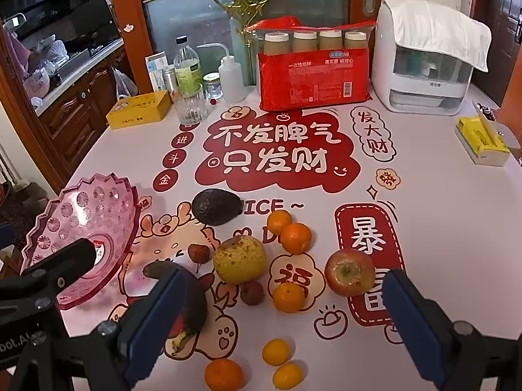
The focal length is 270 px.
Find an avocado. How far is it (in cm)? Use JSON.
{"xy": [215, 207], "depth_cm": 40.8}
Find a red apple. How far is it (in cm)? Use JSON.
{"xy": [349, 267], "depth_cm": 32.1}
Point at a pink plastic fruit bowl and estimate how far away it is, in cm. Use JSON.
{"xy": [101, 211], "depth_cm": 43.5}
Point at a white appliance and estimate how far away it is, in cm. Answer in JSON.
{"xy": [430, 48], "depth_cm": 47.5}
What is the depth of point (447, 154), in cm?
53.4
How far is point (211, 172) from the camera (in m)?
0.521
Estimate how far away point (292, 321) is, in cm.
32.7
